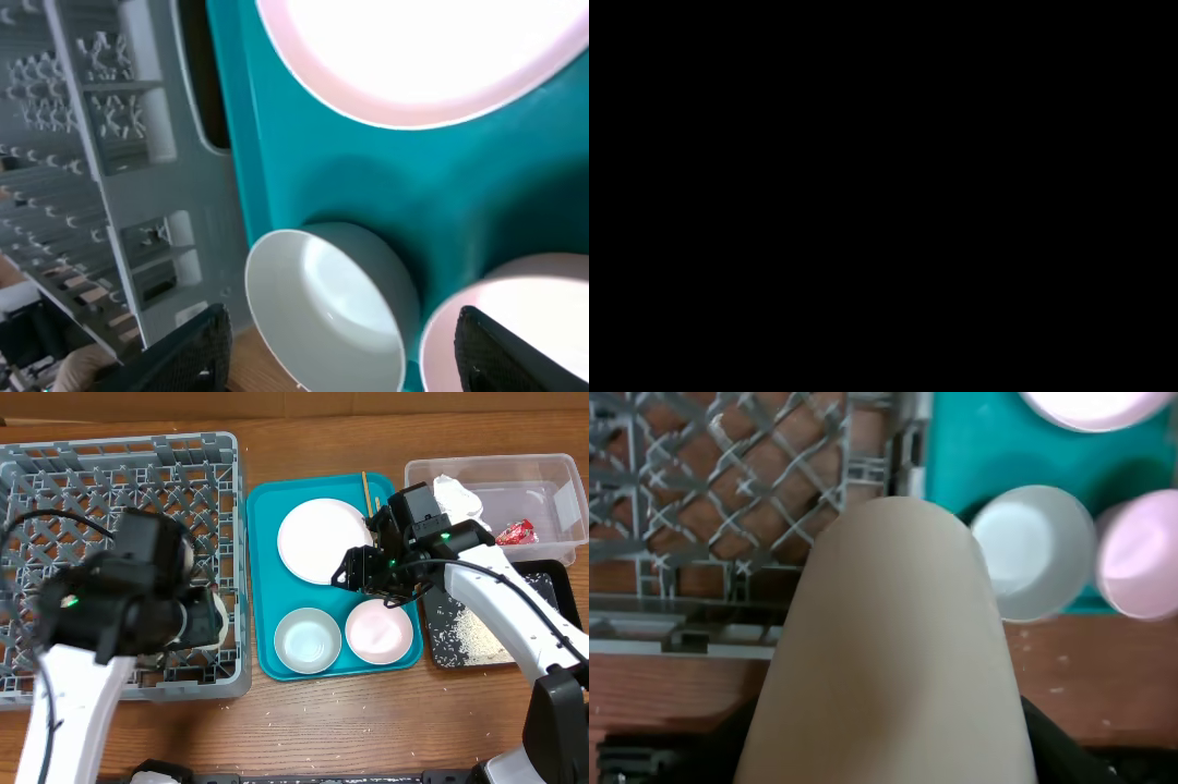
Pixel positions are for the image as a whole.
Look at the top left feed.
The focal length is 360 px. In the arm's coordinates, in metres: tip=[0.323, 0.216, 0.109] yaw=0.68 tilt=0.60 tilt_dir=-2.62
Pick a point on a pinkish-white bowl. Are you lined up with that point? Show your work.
Pinkish-white bowl: pixel (563, 326)
Spot straight below the gripper: (465, 202)
Gap right in the picture ≈ 0.054 m
Gap up in the picture ≈ -0.050 m
Picture right, in the arm's axes = (cos(yaw), sin(yaw)) = (cos(0.68), sin(0.68)) = (0.778, 0.629)
Picture up, in the arm's axes = (-sin(yaw), cos(yaw)) = (-0.629, 0.778)
Move = gap right · picture right + gap up · picture up = 0.054 · (0.778, 0.629) + (-0.050) · (-0.629, 0.778) = (0.073, -0.005) m
New position = tip + move = (0.323, 0.216) + (0.073, -0.005) = (0.396, 0.211) m
Length of the move = √(0.073² + (-0.005)²) = 0.073 m
Lined up (within 0.02 m)? 0.073 ≥ 0.02, so no
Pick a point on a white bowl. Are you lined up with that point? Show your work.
White bowl: pixel (322, 305)
Spot straight below the gripper: (465, 202)
Gap right in the picture ≈ -0.092 m
Gap up in the picture ≈ -0.101 m
Picture right, in the arm's axes = (cos(yaw), sin(yaw)) = (cos(0.68), sin(0.68)) = (0.778, 0.629)
Picture up, in the arm's axes = (-sin(yaw), cos(yaw)) = (-0.629, 0.778)
Move = gap right · picture right + gap up · picture up = -0.092 · (0.778, 0.629) + (-0.101) · (-0.629, 0.778) = (-0.008, -0.136) m
New position = tip + move = (0.323, 0.216) + (-0.008, -0.136) = (0.315, 0.080) m
Length of the move = √((-0.008)² + (-0.136)²) = 0.136 m
Lined up (within 0.02 m)? 0.136 ≥ 0.02, so no
